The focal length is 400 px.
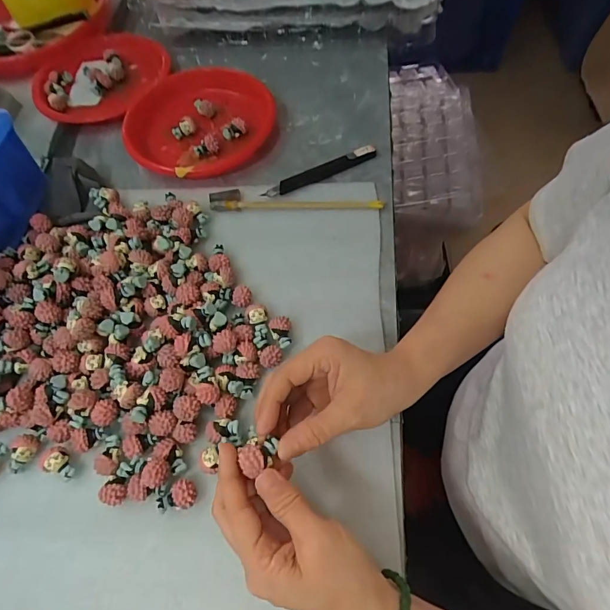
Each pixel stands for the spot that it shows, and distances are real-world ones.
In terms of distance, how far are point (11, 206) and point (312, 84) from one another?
1.434 feet

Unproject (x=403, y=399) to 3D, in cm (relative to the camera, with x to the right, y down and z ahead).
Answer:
(7.0, 6.7, 28.7)

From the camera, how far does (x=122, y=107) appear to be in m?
0.53

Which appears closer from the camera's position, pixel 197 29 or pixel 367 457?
pixel 367 457

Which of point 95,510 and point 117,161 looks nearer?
point 95,510

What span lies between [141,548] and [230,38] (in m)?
0.62

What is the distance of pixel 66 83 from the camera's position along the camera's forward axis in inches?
21.78

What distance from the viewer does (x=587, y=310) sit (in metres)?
0.22

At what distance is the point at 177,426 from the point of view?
31.2cm

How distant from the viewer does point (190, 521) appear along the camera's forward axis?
0.30m

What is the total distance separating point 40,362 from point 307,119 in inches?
20.73

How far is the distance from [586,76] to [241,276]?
5.667 ft

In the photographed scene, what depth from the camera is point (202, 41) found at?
0.58 m

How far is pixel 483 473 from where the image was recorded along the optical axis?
330mm

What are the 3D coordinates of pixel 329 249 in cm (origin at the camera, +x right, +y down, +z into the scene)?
(2.5, -5.6, 40.7)

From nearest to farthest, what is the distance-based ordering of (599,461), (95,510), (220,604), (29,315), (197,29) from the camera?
(599,461) → (220,604) → (95,510) → (29,315) → (197,29)

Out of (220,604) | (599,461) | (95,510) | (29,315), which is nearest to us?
(599,461)

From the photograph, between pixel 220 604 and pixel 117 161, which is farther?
pixel 117 161

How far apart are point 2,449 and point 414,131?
899 mm

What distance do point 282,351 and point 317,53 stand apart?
1.478 feet

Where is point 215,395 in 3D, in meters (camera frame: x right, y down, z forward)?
(-0.070, 0.071, 0.315)

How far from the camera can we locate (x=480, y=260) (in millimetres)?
347

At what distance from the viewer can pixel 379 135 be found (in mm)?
484
